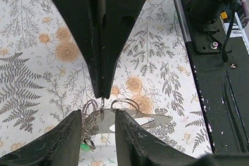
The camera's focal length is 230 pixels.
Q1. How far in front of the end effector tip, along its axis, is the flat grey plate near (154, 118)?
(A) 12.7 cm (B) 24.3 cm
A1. (A) 12.7 cm

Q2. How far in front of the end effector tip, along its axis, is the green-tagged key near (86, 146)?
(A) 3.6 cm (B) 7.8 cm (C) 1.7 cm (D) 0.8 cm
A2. (B) 7.8 cm

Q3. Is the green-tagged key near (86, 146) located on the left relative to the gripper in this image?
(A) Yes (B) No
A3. (A) Yes

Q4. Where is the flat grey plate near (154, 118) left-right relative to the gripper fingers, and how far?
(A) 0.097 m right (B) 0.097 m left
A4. (A) 0.097 m right

